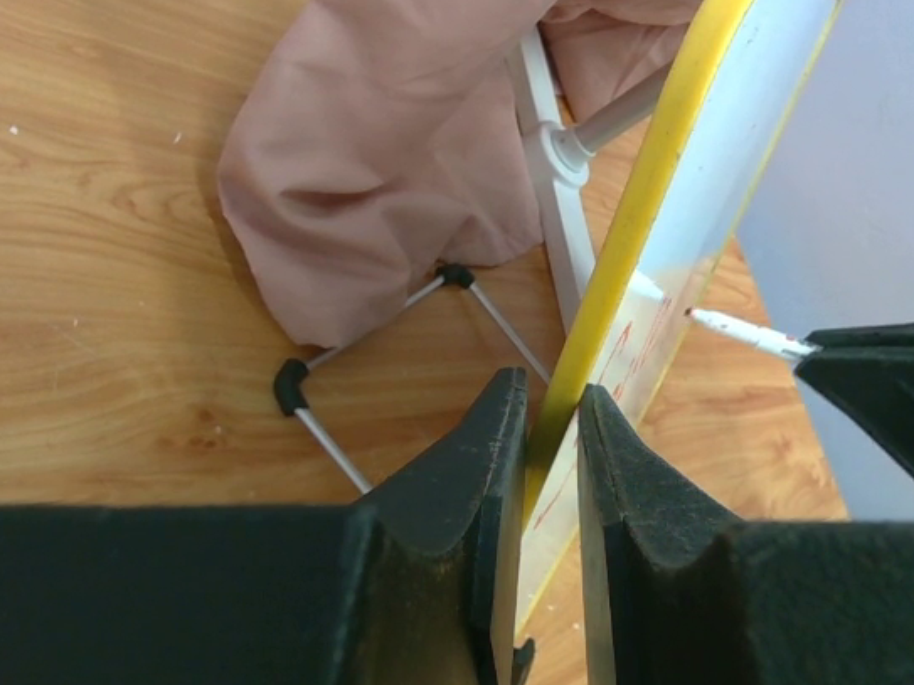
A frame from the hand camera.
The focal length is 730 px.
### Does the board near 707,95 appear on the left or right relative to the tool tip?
Right, that's it.

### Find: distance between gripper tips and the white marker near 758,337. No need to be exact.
approx 17 cm

